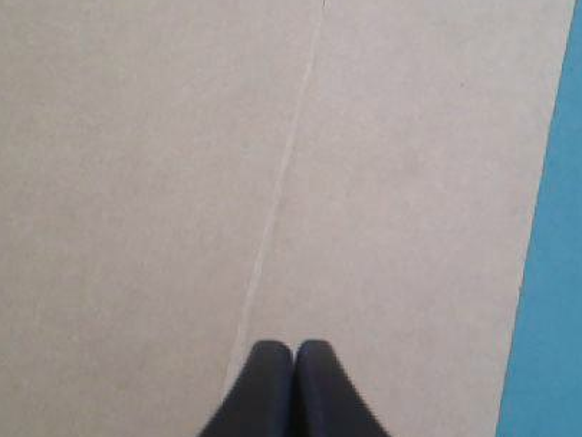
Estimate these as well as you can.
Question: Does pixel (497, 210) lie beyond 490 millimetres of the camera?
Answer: no

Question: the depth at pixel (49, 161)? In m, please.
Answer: 0.274

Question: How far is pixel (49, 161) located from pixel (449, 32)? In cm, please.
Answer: 16.8

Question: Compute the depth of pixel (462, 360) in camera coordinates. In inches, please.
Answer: 10.7

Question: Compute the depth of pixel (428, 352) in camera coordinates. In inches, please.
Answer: 10.7

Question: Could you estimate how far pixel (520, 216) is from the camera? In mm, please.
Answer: 282

